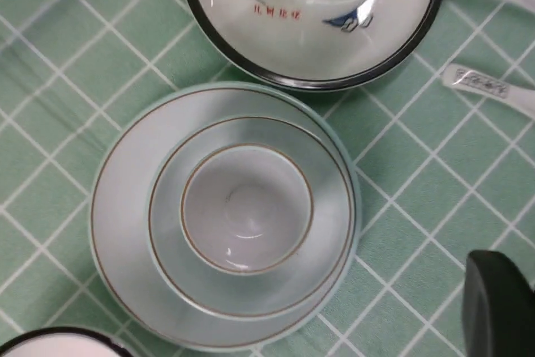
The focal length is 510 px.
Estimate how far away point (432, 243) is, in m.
0.375
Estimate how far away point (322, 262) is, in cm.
34.0
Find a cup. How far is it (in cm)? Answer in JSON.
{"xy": [246, 207], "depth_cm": 30.7}
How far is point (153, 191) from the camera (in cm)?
31.0
